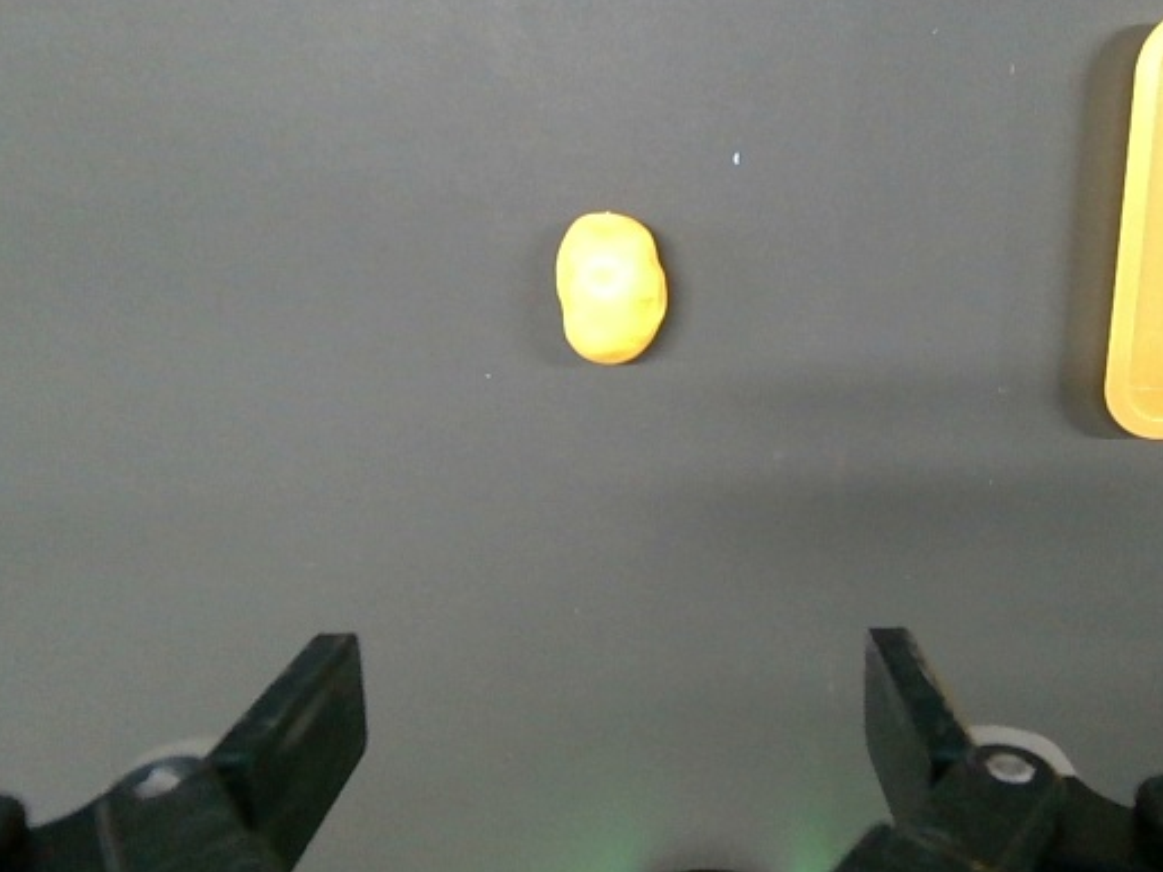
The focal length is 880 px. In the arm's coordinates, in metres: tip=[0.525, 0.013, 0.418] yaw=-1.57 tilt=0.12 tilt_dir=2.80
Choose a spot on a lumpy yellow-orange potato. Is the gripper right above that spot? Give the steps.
Lumpy yellow-orange potato: at (607, 264)
Going straight down, the gripper lands at: (682, 323)
Gap right in the image ≈ -0.042 m
Gap up in the image ≈ 0.045 m
Image right, in the arm's axes = (cos(yaw), sin(yaw)) = (cos(-1.57), sin(-1.57)) = (0.001, -1.000)
Image up, in the arm's axes = (-sin(yaw), cos(yaw)) = (1.000, 0.001)
Move = gap right × image right + gap up × image up = -0.042 × (0.001, -1.000) + 0.045 × (1.000, 0.001) = (0.045, 0.042) m
Target = tip + move = (0.525, 0.013) + (0.045, 0.042) = (0.570, 0.055) m
Distance to move = √(0.045² + 0.042²) = 0.062 m
Lined up (within 0.02 m)? 0.062 ≥ 0.02, so no
